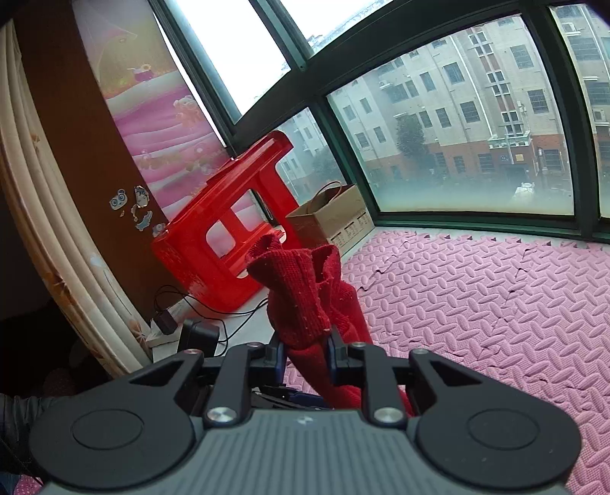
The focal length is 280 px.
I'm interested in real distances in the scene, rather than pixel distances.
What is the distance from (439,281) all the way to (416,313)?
8.0 cm

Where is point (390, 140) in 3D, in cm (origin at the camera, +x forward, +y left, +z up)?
(62.5, -21.2, 30.1)

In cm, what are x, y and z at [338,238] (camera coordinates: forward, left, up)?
(73.3, -8.9, 6.6)

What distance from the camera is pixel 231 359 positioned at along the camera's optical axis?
3.42 inches

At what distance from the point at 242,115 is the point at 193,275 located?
2.604 feet

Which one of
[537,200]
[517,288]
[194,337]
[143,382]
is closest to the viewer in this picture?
[143,382]

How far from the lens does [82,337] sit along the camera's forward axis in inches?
24.19

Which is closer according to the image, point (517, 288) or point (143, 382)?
point (143, 382)

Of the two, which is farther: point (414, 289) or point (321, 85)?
point (321, 85)

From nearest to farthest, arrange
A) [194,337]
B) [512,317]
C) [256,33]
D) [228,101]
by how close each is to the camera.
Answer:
[194,337] → [512,317] → [256,33] → [228,101]

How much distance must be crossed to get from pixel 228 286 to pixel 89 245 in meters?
0.542

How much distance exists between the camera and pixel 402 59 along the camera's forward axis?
446 mm

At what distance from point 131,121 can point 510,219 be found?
4.428ft

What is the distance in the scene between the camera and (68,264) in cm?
57.2

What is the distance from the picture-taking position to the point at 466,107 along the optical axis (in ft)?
1.369

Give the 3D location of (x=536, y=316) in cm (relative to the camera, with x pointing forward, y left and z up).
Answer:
(27.5, -30.7, -7.0)

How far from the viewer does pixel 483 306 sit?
34.8cm

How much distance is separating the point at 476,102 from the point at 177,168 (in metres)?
1.111

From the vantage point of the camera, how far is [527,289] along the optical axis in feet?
1.052

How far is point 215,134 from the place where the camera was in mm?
1162

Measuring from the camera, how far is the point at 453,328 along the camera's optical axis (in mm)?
347

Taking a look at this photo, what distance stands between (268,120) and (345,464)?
3.361 feet
